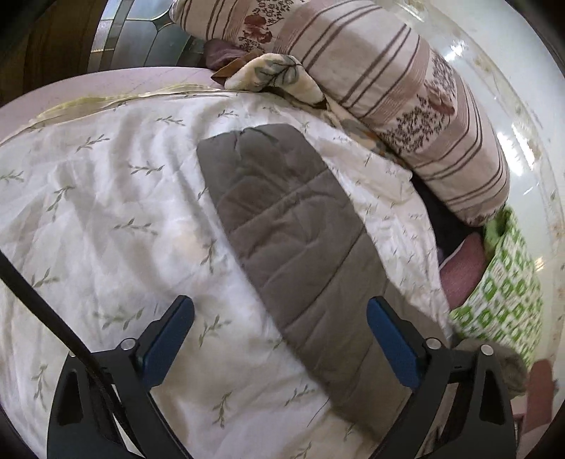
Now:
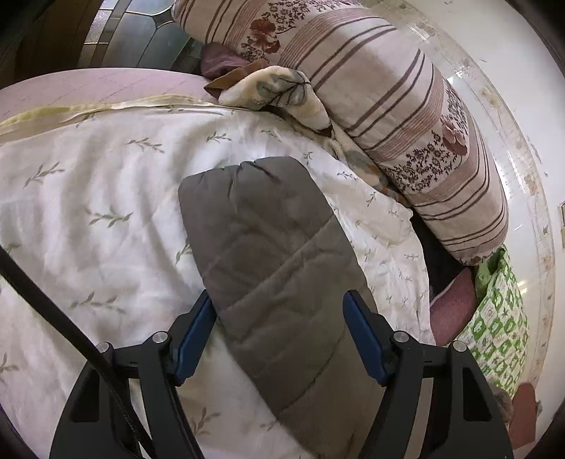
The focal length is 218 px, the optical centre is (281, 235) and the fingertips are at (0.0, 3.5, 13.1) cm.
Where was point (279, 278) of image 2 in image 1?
[278, 209]
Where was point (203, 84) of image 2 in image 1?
[209, 74]
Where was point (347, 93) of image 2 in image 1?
[335, 69]
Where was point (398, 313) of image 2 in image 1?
[404, 266]
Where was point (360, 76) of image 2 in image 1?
[345, 53]
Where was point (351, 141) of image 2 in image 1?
[345, 112]
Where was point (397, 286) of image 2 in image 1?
[402, 241]
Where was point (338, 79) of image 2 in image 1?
[326, 59]
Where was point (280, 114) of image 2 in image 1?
[280, 93]
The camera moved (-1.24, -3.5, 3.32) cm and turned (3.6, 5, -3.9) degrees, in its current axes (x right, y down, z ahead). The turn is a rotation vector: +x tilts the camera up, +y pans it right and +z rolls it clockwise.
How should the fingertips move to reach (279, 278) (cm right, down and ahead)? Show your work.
Match in image 1: (278, 209)
Lens distortion: small
Without the rotation = (278, 209) rotated by (-3.6, -5, 3.9) degrees = (260, 222)
Parallax in y = 222 - 278 = -56 px
Pixels from centre = 222 - 235 = -13 px
Depth = (focal length * move down - pixels from centre * move ahead) / parallax = (218 * (-3.5) - (-13) * 3.32) / (-56) = (-763 - (-43.16)) / (-56) = -719.84 / (-56) = 12.9 cm
Right of the camera = (x - centre x) * depth / focal length = (279 - 281) * 12.9 / 218 = -0.1 cm
Down from the camera = (y - centre y) * depth / focal length = (278 - 235) * 12.9 / 218 = 2.5 cm
Offset = (right, down, depth) - fingertips = (-0.1, 2.5, 12.9) - (0.0, 3.5, 13.1) = (-0.1, -1.0, -0.2) cm
Between the fingers? yes
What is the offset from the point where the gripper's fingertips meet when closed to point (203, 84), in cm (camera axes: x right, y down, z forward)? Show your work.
Match in image 1: (209, 74)
Lens distortion: too large to triangulate
Estimated depth ≈ 18.7 cm
Right of the camera ≈ -8.6 cm
Down from the camera ≈ -16.8 cm
Offset = (right, down, depth) - fingertips = (-8.6, -16.8, 18.7) - (0.0, 3.5, 13.1) = (-8.6, -20.3, 5.6) cm
Between the fingers? no
